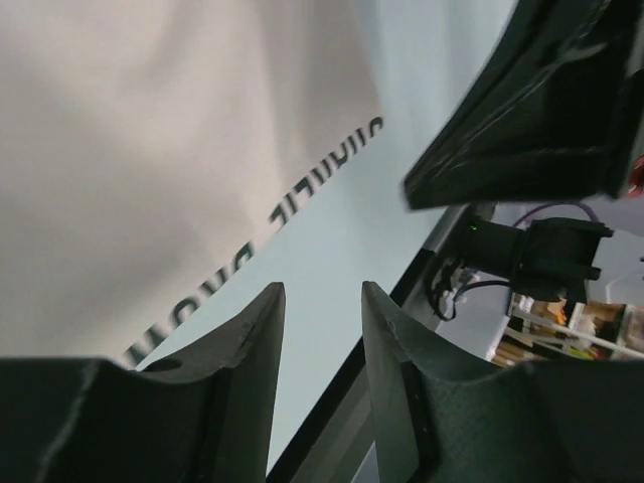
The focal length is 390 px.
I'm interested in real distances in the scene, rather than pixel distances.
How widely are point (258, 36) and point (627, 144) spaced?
6.04 inches

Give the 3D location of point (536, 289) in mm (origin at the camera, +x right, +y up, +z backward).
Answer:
(232, -55, -424)

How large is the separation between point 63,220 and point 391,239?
265mm

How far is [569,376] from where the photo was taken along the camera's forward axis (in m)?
0.033

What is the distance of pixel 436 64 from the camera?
33.3 centimetres

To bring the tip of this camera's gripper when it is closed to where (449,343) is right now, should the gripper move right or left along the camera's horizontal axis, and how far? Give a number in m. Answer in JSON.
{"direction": "right", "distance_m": 0.030}

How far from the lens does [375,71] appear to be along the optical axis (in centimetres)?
26.5

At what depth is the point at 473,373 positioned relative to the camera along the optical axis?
66mm

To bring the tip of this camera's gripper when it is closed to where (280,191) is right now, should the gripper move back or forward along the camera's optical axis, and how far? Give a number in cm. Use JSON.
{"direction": "forward", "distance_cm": 5.7}

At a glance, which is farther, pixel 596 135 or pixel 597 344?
pixel 597 344

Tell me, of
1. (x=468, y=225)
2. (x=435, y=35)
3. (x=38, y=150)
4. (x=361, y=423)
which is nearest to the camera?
(x=38, y=150)

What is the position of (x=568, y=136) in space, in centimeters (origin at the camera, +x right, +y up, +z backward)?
(9.4, 4.0, -15.1)

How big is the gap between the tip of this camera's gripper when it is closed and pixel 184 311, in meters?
0.068

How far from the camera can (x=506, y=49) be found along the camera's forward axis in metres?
0.151

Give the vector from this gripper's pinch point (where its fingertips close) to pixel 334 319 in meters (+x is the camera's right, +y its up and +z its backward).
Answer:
(0.010, -0.045, -0.155)

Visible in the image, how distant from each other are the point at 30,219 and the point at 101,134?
0.035 metres

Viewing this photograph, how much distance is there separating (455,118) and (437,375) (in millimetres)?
134

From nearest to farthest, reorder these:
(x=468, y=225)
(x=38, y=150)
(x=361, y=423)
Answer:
(x=38, y=150) → (x=361, y=423) → (x=468, y=225)

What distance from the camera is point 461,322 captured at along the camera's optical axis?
1.935 ft

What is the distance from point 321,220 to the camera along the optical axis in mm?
258

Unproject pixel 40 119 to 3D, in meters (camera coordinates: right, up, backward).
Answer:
(-0.085, 0.036, -0.117)

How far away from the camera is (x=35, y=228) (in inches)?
4.81

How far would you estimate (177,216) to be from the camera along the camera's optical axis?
0.525 feet

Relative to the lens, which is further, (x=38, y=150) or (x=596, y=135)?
(x=596, y=135)

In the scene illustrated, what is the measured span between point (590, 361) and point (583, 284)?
433mm

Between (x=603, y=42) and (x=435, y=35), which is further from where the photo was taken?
(x=435, y=35)
